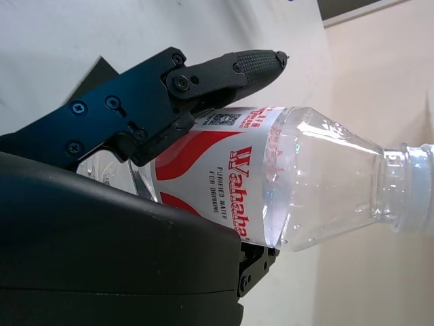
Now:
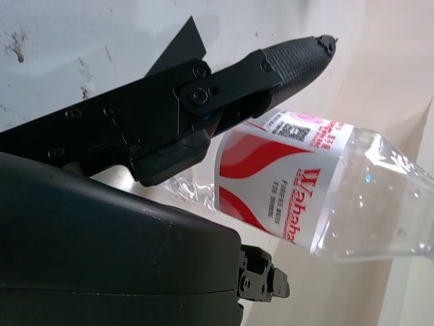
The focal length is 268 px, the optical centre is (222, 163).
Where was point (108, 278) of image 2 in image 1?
on the gripper
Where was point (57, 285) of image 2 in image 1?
on the gripper
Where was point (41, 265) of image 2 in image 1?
on the gripper
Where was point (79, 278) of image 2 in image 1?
on the gripper
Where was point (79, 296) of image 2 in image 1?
on the gripper
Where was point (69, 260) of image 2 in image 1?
on the gripper
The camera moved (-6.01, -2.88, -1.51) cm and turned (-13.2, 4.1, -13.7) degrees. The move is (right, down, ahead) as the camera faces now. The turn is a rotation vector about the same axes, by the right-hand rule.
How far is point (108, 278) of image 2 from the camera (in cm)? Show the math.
Match in image 1: it moves with the camera, so can't triangulate
Depth by eye ≈ 5.6 cm
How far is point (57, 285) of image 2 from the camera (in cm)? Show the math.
Match in image 1: it moves with the camera, so can't triangulate
Depth by eye ≈ 5.0 cm
